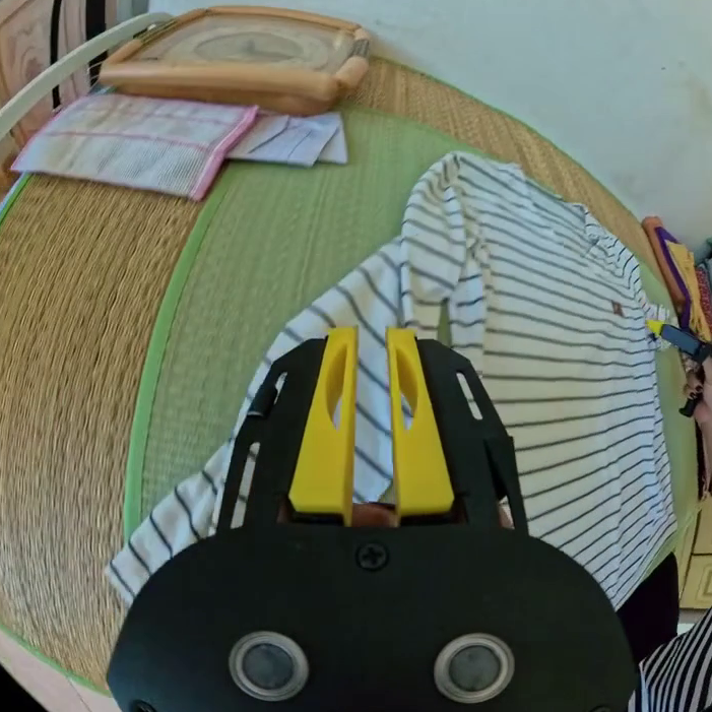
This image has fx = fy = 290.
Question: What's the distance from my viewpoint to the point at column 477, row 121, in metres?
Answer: around 0.530 m

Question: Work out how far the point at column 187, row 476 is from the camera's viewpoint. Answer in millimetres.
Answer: around 214 mm

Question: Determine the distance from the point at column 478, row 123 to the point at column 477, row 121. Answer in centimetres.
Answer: around 1.0 cm

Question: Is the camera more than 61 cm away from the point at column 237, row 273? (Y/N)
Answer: N

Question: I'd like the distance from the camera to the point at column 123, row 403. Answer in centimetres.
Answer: around 21.1 cm

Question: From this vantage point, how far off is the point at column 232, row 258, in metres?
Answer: around 0.277 m

